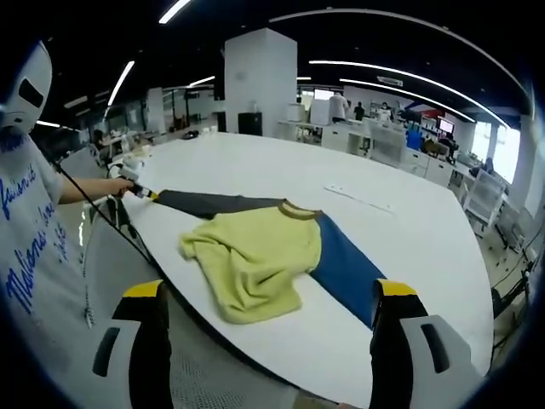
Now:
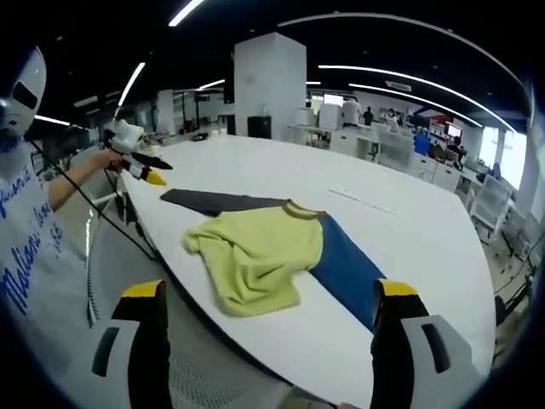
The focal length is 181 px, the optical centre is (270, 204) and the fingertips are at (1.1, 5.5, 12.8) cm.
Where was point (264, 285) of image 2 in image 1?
[264, 290]
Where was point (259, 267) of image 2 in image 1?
[258, 273]
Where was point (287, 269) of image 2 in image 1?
[287, 273]
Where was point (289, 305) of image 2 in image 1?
[291, 310]
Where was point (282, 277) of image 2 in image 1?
[282, 281]
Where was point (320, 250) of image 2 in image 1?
[319, 252]
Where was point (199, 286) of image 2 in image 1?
[198, 293]
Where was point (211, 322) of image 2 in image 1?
[212, 328]
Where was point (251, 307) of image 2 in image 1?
[253, 313]
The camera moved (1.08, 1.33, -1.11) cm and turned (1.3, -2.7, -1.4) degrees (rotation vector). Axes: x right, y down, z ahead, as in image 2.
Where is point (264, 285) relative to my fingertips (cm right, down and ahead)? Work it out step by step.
In image 1: (264, 290)
Lens distortion: too large to triangulate
Depth by eye ≈ 28.5 cm
Right of the camera ≈ -1.0 cm
Down from the camera ≈ 13.6 cm
Offset = (right, down, depth) - fingertips = (-1.0, 13.6, 28.5) - (1.1, 5.5, 12.8) = (-2.1, 8.1, 15.7) cm
Between the fingers? no
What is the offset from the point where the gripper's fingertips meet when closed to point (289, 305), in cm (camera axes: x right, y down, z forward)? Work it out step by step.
In image 1: (291, 310)
Lens distortion: too large to triangulate
Depth by eye ≈ 27.2 cm
Right of the camera ≈ 3.4 cm
Down from the camera ≈ 17.1 cm
Offset = (right, down, depth) - fingertips = (3.4, 17.1, 27.2) - (1.1, 5.5, 12.8) = (2.3, 11.6, 14.4) cm
Between the fingers? no
